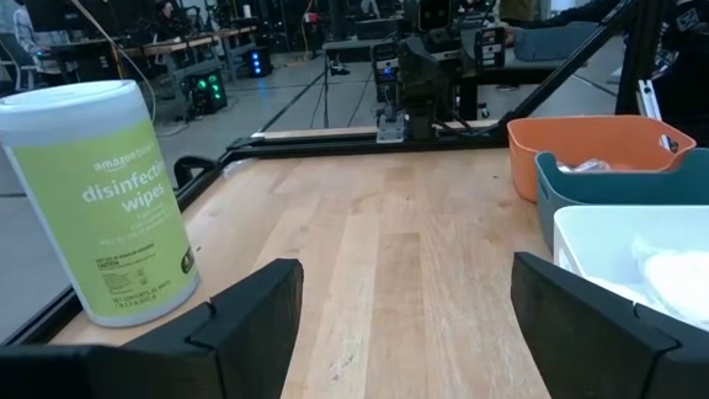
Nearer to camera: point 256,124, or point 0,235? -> point 0,235
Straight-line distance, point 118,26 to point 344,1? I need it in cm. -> 397
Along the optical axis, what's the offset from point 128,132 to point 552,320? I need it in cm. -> -25
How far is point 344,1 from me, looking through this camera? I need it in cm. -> 130
